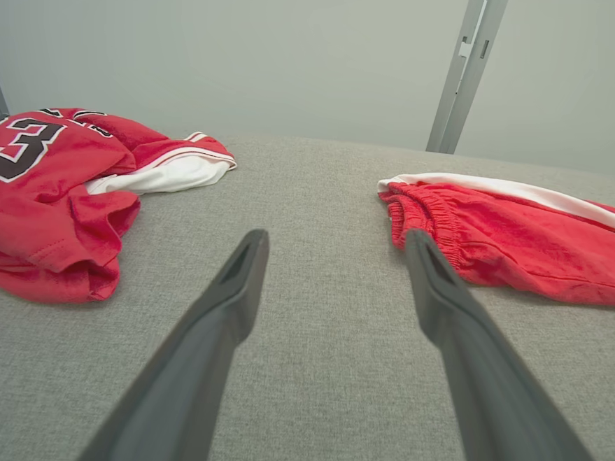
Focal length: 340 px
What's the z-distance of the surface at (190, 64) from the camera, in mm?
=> 715 mm
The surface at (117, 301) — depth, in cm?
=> 23.0 cm
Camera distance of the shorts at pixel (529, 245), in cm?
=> 26.5 cm
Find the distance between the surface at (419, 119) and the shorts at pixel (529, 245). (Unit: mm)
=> 579 mm
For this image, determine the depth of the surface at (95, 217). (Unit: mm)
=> 256 mm
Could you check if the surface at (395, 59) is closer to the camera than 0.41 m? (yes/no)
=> No
